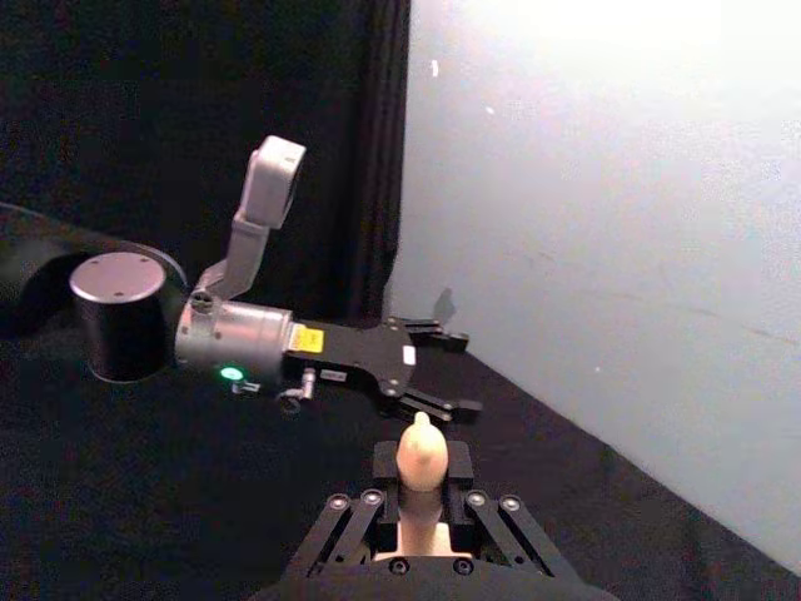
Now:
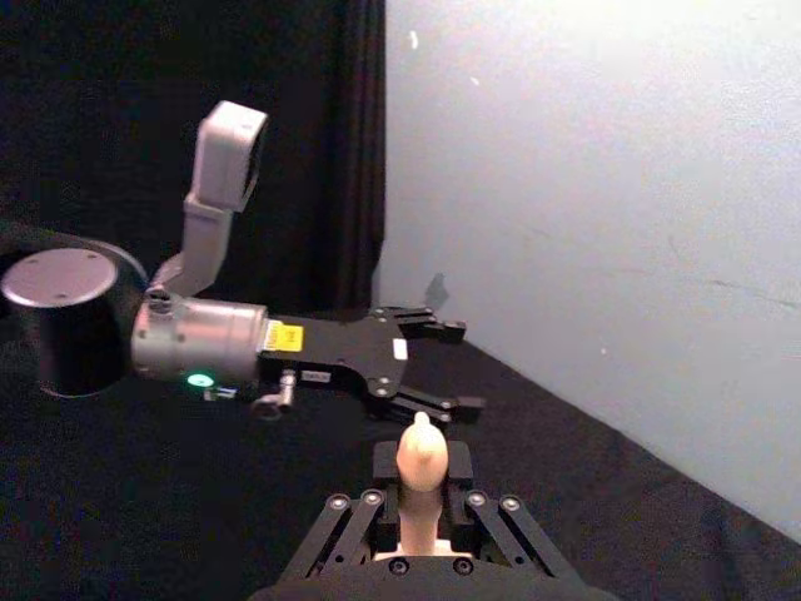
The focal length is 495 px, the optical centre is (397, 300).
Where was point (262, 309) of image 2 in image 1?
[288, 314]
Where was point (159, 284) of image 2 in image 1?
[203, 287]
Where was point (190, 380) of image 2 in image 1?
[223, 372]
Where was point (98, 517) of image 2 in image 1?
[130, 491]
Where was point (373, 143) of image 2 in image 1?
[391, 159]
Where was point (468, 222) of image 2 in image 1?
[477, 240]
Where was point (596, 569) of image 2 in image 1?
[574, 564]
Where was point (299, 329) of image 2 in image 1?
[320, 333]
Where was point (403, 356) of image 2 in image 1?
[411, 361]
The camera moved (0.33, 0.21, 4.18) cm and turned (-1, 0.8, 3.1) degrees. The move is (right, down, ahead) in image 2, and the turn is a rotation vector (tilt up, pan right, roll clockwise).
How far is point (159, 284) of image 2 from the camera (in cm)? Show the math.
Same point in image 1: (203, 287)
Lens distortion: small
With the camera's turn undone = (203, 287) rotated by (1, -0.8, -3.1) degrees = (194, 289)
Shift in x = 194 - 159 = 35 px
Pixels from centre = 194 - 397 = -203 px
Depth = (focal length * move right - pixels from centre * move ahead) / shift = (495 * 0.33 - (-203) * 4.18) / 35 = (163.35 - (-848.54)) / 35 = 1011.89 / 35 = 28.9 cm
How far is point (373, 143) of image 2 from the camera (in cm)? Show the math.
Same point in image 1: (391, 159)
Lens distortion: small
With the camera's turn undone = (391, 159) rotated by (1, -0.8, -3.1) degrees = (376, 150)
Shift in y = 150 - 143 = 7 px, too small to triangulate
Depth ≈ 93.0 cm
